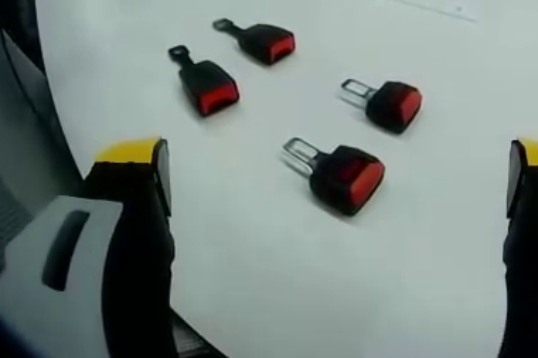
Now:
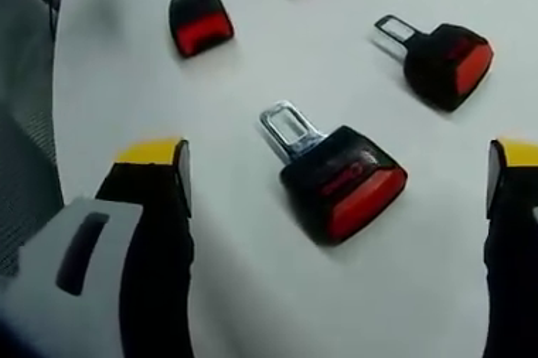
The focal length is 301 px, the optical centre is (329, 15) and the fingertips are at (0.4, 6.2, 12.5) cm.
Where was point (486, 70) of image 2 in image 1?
[418, 107]
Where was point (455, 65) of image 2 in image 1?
[399, 106]
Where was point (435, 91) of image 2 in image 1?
[388, 123]
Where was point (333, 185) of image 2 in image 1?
[347, 173]
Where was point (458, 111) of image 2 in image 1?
[404, 133]
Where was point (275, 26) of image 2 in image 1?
[266, 91]
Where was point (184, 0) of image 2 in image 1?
[197, 73]
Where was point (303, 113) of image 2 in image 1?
[311, 142]
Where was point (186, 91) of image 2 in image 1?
[212, 140]
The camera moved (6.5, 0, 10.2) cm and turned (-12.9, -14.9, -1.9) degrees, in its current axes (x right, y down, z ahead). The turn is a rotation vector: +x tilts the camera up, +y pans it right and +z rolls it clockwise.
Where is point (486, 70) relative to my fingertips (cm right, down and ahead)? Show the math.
Same point in image 1: (418, 107)
Lens distortion: too large to triangulate
Depth by eye ~ 18.2 cm
Right of the camera ~ 10.7 cm
Down from the camera ~ 3.7 cm
Offset = (right, down, depth) - fingertips = (10.7, 3.7, 18.2) - (0.4, 6.2, 12.5) = (10.3, -2.5, 5.7) cm
Between the fingers? no
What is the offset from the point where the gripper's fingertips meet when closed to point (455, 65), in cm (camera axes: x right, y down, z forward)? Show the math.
Same point in image 1: (399, 106)
Lens distortion: too large to triangulate
Depth by eye ~ 16.7 cm
Right of the camera ~ 7.5 cm
Down from the camera ~ 3.0 cm
Offset = (right, down, depth) - fingertips = (7.5, 3.0, 16.7) - (0.4, 6.2, 12.5) = (7.1, -3.2, 4.2) cm
Between the fingers? no
